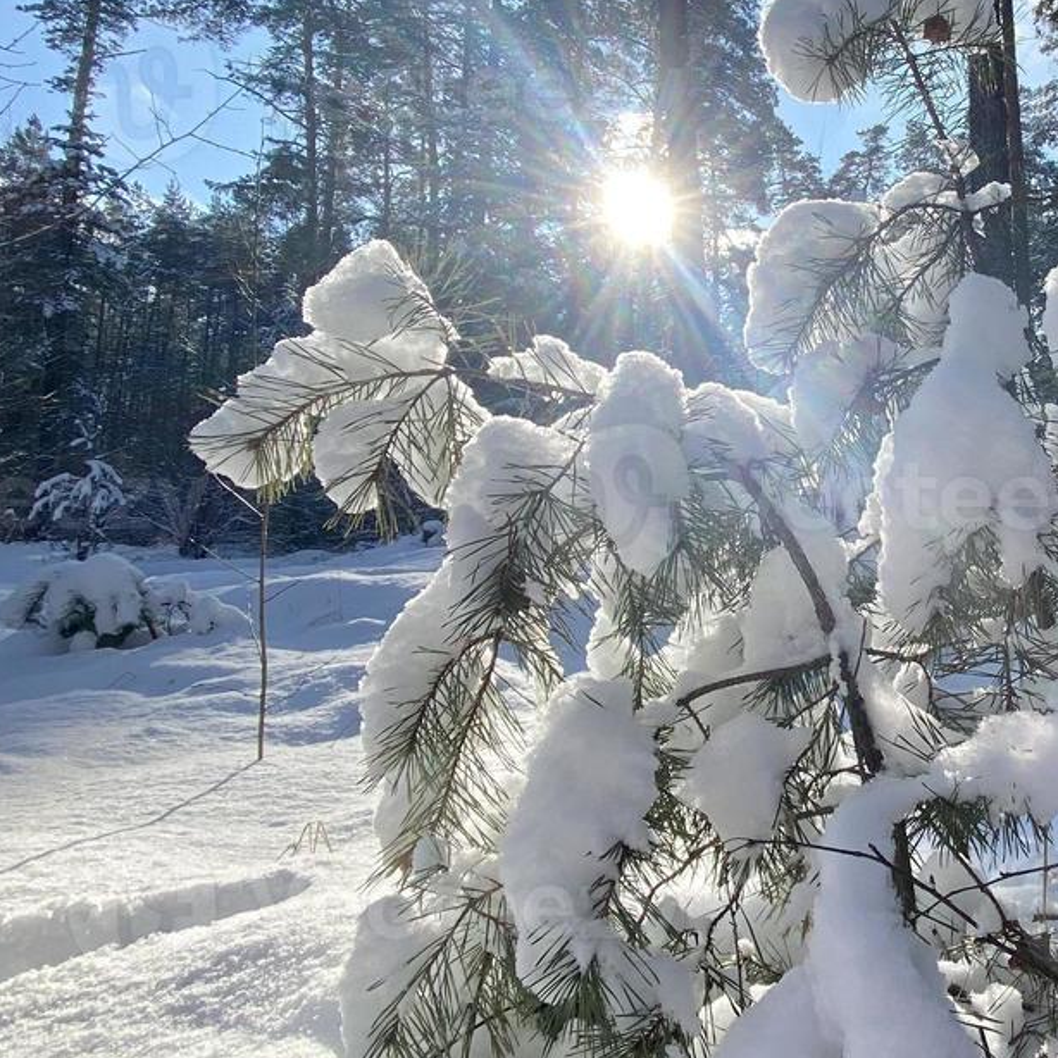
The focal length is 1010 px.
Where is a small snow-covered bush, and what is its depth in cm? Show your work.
Position in the image: (114, 605)
Opposite edges: (4, 602), (243, 614)
Apparent size = sqrt((243 - 4)^2 + (614 - 602)^2) = 239 px
True size: about 112.4 cm
Distance from the camera = focal length * true size / apparent size = 1010 * 112.4 / 239 = 475.0 cm
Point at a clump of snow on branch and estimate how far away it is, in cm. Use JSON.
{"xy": [896, 1038], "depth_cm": 68.4}
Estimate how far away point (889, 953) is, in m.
0.707
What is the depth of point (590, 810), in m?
0.823
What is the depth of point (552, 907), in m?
0.796
